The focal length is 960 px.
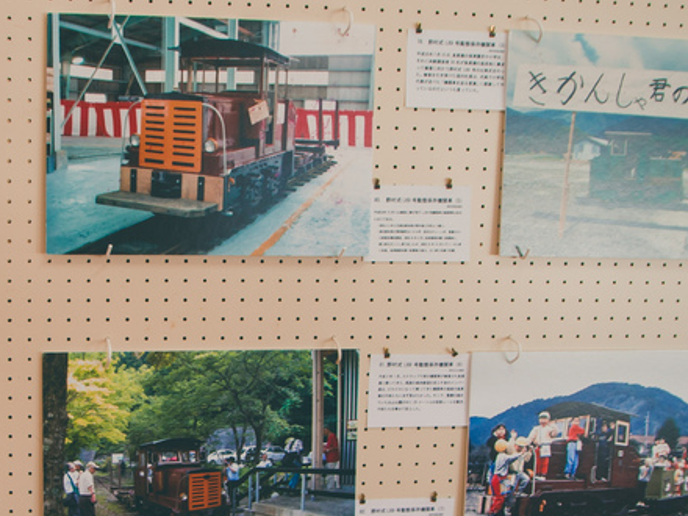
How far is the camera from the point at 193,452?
47.3 inches

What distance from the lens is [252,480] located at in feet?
4.08

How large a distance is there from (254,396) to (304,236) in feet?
0.71

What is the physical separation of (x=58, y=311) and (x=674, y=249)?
2.78ft

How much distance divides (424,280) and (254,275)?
9.3 inches

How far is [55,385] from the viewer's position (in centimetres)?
117

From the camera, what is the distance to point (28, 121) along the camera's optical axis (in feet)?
3.75

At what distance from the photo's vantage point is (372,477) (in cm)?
131

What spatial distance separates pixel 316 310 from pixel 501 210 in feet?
0.93

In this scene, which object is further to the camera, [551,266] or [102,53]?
[551,266]

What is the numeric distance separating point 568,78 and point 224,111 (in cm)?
47

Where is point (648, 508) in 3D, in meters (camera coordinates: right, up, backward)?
(0.42, -0.35, -1.43)

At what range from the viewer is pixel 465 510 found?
4.44 ft

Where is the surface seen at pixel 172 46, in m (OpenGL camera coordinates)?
(-0.21, 0.26, -1.19)

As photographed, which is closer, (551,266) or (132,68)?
(132,68)

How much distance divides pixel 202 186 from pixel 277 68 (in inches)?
7.0

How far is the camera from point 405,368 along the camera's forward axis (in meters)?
1.33

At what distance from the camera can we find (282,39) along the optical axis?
1241mm

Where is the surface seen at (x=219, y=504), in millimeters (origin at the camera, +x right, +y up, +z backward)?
(-160, -320, -1226)

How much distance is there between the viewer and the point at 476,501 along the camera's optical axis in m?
1.35
